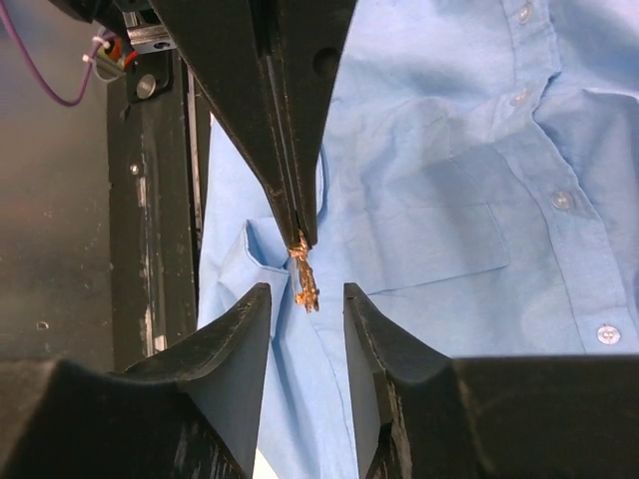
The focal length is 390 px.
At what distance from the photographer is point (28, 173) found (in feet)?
1.85

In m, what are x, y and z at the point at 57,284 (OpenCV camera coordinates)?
(-0.343, 0.056, 0.503)

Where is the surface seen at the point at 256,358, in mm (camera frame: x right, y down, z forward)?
(-20, 35, 116)

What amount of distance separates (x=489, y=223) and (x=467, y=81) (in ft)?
0.35

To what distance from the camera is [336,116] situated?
0.34 meters

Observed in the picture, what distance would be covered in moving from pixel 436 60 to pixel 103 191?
414 millimetres

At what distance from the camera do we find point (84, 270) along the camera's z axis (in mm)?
483

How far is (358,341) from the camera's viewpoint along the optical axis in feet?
0.31

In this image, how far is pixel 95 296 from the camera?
46.8 centimetres

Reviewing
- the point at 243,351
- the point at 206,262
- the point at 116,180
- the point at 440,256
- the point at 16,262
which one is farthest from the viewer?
the point at 16,262

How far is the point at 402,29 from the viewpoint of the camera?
12.82 inches

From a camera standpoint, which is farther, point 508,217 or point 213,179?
point 213,179

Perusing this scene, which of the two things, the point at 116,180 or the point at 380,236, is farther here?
the point at 116,180

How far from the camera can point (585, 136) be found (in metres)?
0.21

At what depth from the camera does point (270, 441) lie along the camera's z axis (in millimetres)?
316

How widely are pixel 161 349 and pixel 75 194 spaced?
25.2 cm

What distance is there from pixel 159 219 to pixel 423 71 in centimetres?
31.4

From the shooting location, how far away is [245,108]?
10.9cm

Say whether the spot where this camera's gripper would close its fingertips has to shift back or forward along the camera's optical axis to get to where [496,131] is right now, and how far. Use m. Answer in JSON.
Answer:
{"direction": "forward", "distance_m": 0.083}

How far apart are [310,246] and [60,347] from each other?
476 millimetres

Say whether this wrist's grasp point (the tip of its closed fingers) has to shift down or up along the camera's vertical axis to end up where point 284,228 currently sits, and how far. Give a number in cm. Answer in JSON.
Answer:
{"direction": "up", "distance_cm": 2.5}

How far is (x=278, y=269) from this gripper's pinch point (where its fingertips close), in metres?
0.17

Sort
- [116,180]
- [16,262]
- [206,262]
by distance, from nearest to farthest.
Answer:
1. [206,262]
2. [116,180]
3. [16,262]

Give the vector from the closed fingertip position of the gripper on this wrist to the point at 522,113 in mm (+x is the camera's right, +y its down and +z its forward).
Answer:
(119, -92, 70)

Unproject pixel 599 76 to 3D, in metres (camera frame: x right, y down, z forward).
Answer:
(0.164, -0.098, 0.229)

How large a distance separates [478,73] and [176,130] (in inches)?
12.82

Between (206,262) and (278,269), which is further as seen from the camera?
(206,262)
